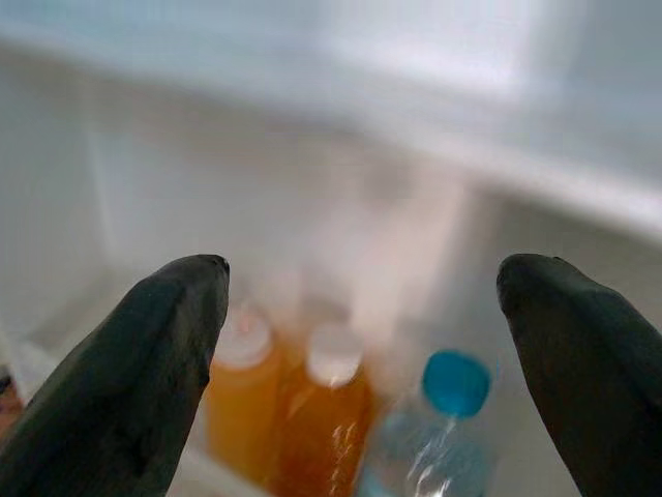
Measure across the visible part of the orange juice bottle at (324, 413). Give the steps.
Physical span ≈ 4.5 cm
Endpoints: (281, 407), (366, 419)
Apparent span = √((366 - 281)² + (419 - 407)²) = 86 px
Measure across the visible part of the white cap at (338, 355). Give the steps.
Physical span ≈ 2.7 cm
Endpoints: (307, 355), (362, 355)
Apparent span = 362 - 307 = 55 px
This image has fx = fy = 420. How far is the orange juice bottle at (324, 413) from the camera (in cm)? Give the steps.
Distance = focal length × physical span / apparent span = 420 × 4.5 / 86 = 22.0 cm
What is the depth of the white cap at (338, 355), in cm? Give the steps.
Distance = focal length × physical span / apparent span = 420 × 2.7 / 55 = 20.6 cm
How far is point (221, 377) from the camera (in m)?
0.23
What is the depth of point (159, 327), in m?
0.07
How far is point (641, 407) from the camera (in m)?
0.06
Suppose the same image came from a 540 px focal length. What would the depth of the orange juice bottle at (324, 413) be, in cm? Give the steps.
Distance = focal length × physical span / apparent span = 540 × 4.5 / 86 = 28.3 cm
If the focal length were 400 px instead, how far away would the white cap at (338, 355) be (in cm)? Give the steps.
Distance = focal length × physical span / apparent span = 400 × 2.7 / 55 = 19.6 cm
